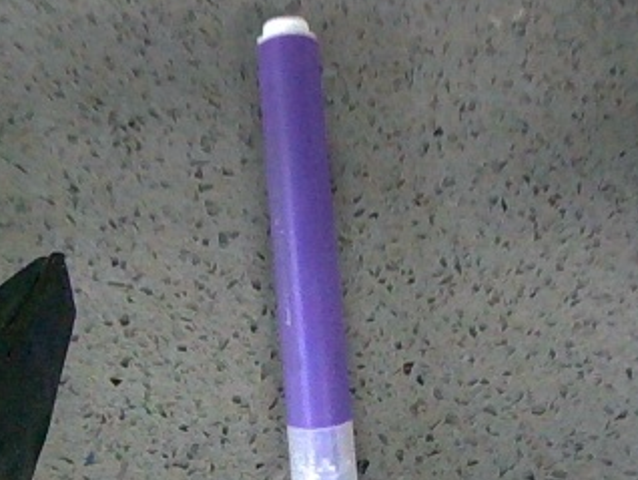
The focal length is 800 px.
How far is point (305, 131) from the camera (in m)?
0.191
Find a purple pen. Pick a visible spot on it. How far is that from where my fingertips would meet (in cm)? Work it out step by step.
Where the fingertips would meet: at (384, 290), depth ~ 10.2 cm
Purple pen: at (303, 235), depth ~ 18.6 cm
Forward = object depth - fingertip depth = 18.6 - 10.2 = 8.4 cm
Right of the fingertips ~ -1.1 cm
Down from the fingertips ~ 0.5 cm
Straight-line distance = sqrt(forward**2 + right**2 + down**2) = sqrt(8.4**2 + (-1.1)**2 + 0.5**2) = 8.5 cm
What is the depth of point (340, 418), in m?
0.180
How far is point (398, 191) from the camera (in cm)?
20.0
